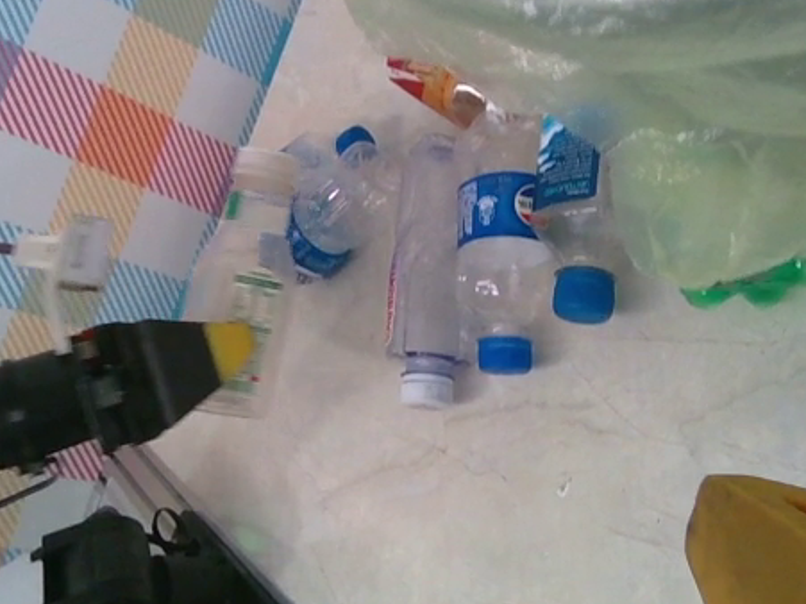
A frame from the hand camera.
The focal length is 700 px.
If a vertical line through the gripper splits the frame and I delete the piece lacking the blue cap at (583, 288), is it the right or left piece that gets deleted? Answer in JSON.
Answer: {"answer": "left"}
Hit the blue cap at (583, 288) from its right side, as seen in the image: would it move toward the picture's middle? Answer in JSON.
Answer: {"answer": "yes"}
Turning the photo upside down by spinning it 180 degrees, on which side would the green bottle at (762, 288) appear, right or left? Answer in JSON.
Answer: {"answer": "left"}
